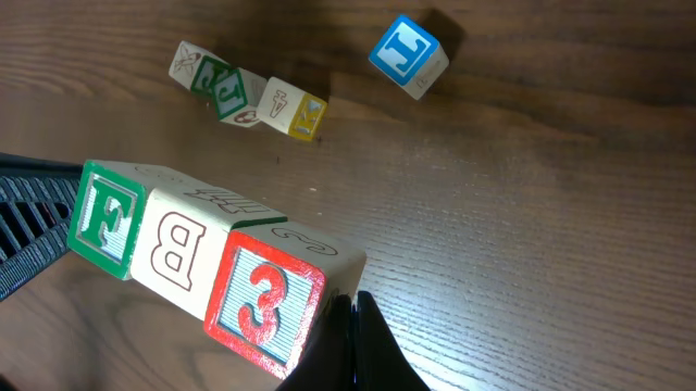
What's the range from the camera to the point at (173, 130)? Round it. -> It's about 32 centimetres away.
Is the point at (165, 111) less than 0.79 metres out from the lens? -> yes
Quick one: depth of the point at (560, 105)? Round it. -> 18 centimetres or so.
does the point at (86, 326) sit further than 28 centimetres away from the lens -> yes
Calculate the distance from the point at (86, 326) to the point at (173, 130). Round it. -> Around 24 centimetres.
